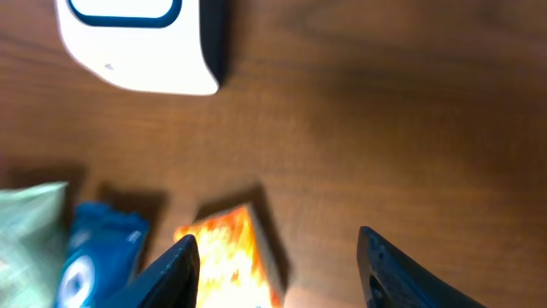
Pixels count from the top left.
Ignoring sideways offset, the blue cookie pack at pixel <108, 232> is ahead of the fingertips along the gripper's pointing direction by 8.2cm.
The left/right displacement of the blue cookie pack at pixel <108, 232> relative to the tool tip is 11.6cm left.
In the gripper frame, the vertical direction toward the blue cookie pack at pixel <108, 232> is down.
